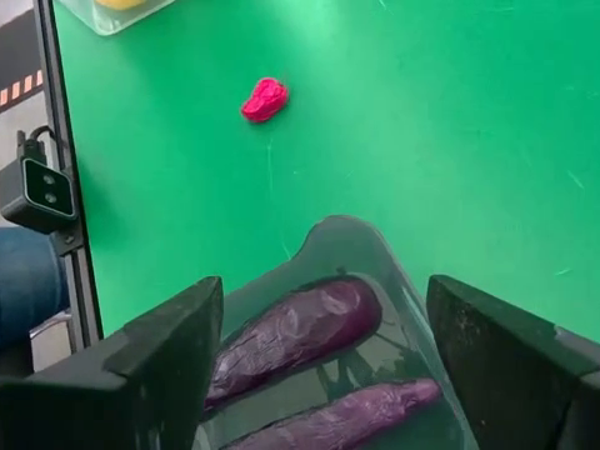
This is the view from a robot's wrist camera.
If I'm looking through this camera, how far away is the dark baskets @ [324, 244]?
216 mm.

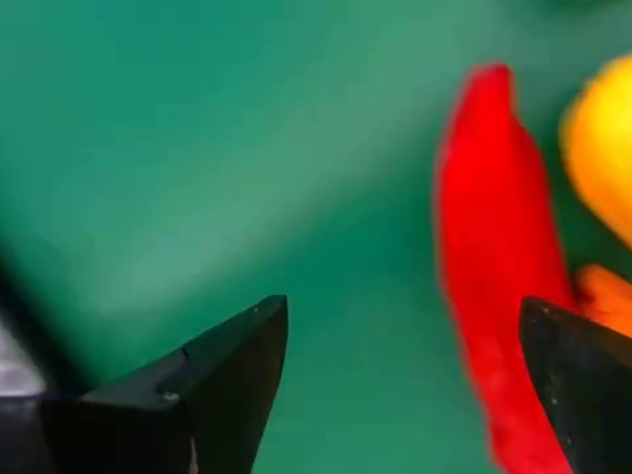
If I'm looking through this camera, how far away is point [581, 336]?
75 mm.

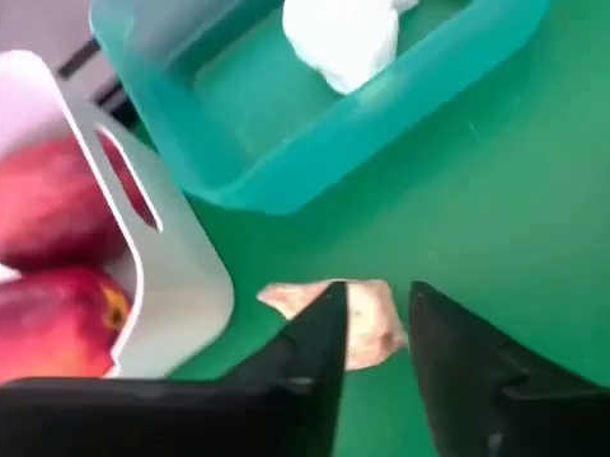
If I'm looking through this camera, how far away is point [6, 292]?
177 mm.

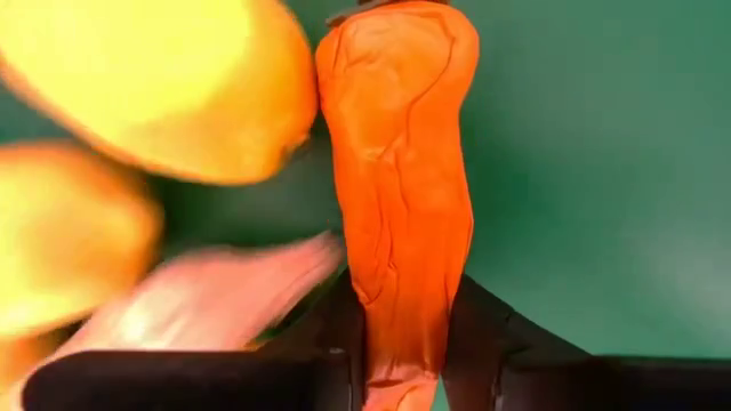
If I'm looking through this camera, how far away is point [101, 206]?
94 mm.

